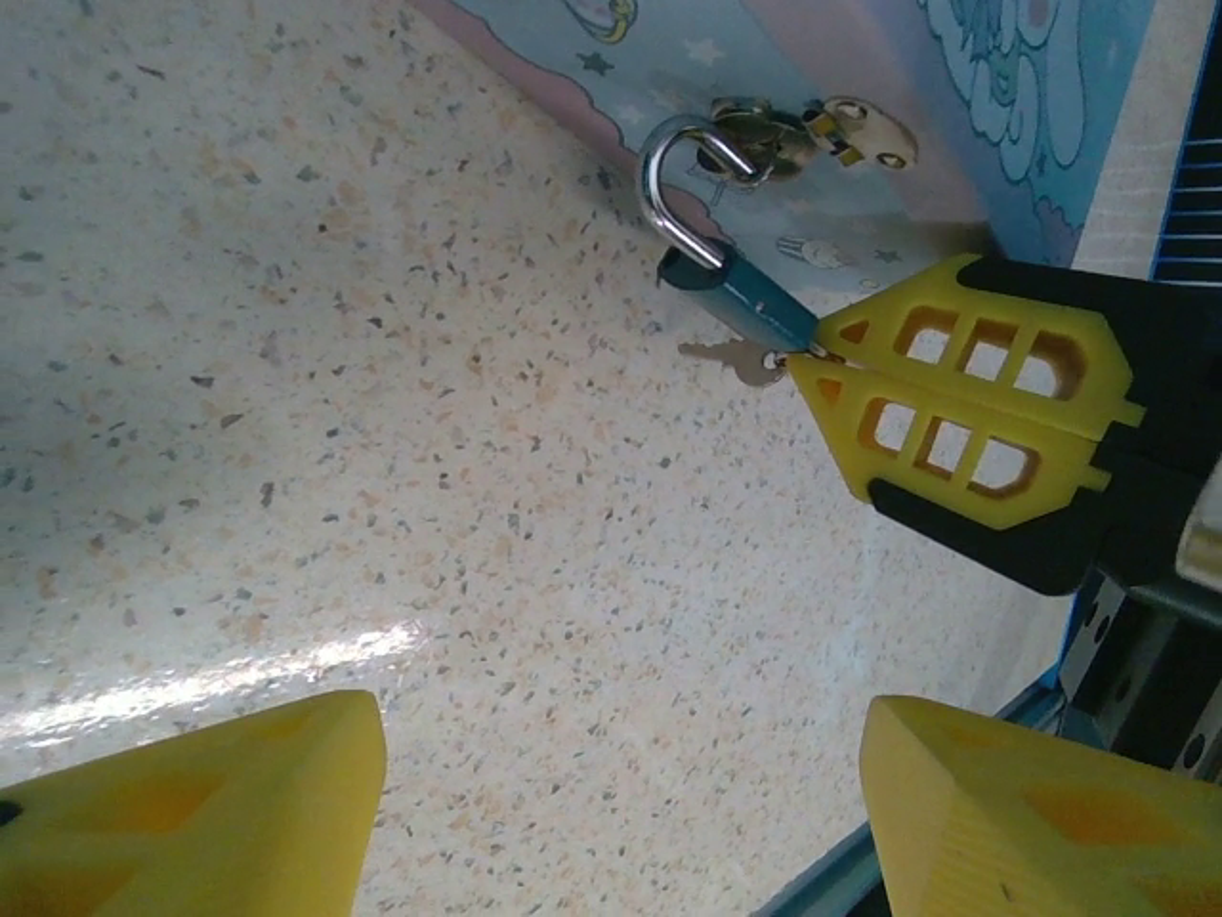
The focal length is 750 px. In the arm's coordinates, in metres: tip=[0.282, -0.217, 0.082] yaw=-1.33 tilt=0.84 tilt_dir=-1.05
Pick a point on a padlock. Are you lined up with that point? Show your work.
Padlock: pixel (734, 289)
Where the gripper would land if it went straight down: (349, 570)
Error right in the image ≈ 0.056 m
Error up in the image ≈ 0.051 m
Image right, in the arm's axes = (cos(yaw), sin(yaw)) = (cos(-1.33), sin(-1.33)) = (0.238, -0.971)
Image up, in the arm's axes = (-sin(yaw), cos(yaw)) = (0.971, 0.238)
Move = error right × image right + error up × image up = 0.056 × (0.238, -0.971) + 0.051 × (0.971, 0.238) = (0.063, -0.042) m
New position = tip + move = (0.282, -0.217) + (0.063, -0.042) = (0.345, -0.259) m
Distance to move = √(0.063² + (-0.042)²) = 0.076 m
Lined up (within 0.02 m)? 0.076 ≥ 0.02, so no
